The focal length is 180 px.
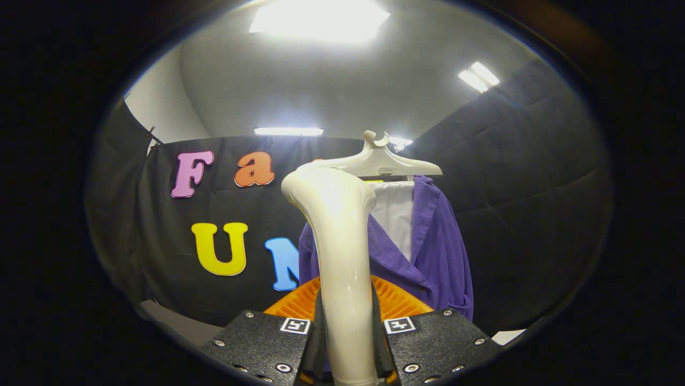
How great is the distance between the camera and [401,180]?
397 millimetres

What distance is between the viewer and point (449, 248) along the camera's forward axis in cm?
32.5

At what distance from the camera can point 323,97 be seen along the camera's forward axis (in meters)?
2.106

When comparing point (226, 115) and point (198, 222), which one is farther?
point (226, 115)

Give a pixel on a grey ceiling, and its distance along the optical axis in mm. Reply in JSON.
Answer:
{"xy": [321, 86], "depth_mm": 1859}

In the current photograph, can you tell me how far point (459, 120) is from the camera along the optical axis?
2.316 feet

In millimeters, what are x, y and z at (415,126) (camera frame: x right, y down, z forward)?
(1402, -1729, 3143)

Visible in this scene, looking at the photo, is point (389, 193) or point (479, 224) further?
point (479, 224)

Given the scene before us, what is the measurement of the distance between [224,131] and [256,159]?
7.060 ft

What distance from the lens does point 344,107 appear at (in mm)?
2437

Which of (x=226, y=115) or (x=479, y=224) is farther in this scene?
(x=226, y=115)

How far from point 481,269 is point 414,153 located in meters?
0.923

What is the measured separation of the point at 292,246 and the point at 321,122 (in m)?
2.689

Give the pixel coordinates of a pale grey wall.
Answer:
[160, 108]

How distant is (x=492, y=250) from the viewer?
21.02 inches

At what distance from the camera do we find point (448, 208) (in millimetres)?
374

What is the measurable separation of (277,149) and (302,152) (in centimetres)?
16.2

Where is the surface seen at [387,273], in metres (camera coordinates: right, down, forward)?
(0.069, 0.145, 0.275)

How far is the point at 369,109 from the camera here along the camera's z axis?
257.2cm

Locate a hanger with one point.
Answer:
(382, 161)
